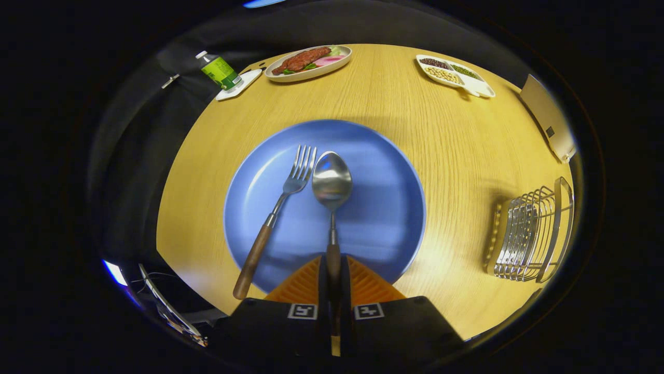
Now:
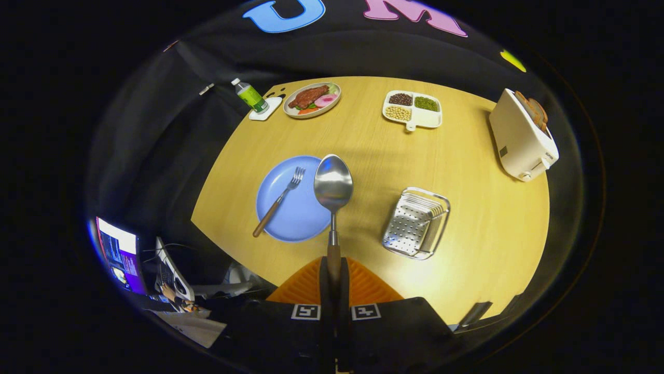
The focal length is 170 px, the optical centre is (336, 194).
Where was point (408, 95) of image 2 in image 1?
[440, 61]
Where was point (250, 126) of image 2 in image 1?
[219, 107]
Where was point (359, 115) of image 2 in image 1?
[389, 73]
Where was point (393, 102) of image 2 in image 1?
[430, 64]
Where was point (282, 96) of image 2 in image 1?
[262, 68]
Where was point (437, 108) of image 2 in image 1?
[478, 78]
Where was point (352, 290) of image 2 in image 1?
on the gripper
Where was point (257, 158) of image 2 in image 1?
[225, 147]
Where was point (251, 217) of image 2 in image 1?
[228, 256]
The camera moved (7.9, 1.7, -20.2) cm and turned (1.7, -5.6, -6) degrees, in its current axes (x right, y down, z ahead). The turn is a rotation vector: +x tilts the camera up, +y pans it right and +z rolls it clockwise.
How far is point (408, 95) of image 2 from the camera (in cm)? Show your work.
Match in image 1: (440, 61)
Lens distortion: too large to triangulate
Depth by eye ≈ 38.6 cm
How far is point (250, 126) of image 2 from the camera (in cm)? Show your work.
Match in image 1: (219, 107)
Lens distortion: too large to triangulate
Depth by eye ≈ 55.0 cm
